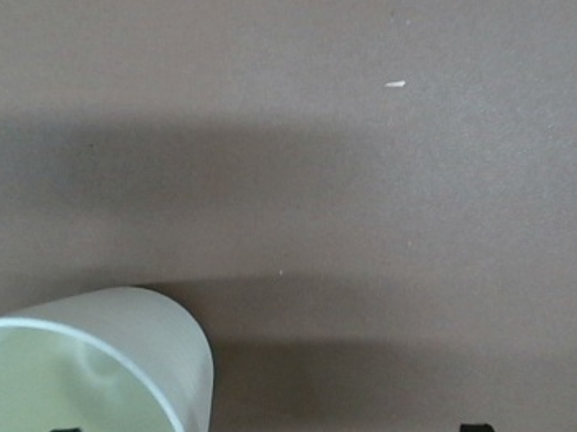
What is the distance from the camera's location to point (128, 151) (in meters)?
0.21

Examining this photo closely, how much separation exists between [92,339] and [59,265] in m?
0.09

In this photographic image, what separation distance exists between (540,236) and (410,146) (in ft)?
0.17

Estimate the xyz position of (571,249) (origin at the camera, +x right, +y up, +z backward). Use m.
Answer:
(0.095, -0.011, -0.209)

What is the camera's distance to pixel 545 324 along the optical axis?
0.21 metres

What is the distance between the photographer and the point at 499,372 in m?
0.21

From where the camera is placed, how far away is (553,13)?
0.661ft

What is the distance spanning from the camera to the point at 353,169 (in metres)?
0.21

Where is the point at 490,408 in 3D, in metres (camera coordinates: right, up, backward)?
(0.070, -0.066, -0.216)

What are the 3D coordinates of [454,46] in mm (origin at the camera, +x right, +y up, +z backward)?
(54, 55, -204)

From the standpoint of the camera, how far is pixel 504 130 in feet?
0.68

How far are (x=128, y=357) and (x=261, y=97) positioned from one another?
0.10 metres

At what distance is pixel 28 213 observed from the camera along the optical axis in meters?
0.22

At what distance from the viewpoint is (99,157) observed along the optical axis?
0.702ft

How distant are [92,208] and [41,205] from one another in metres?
0.02

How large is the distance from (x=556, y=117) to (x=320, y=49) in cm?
8.1

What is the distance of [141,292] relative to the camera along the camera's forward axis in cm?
21.2

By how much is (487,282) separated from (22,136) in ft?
0.54
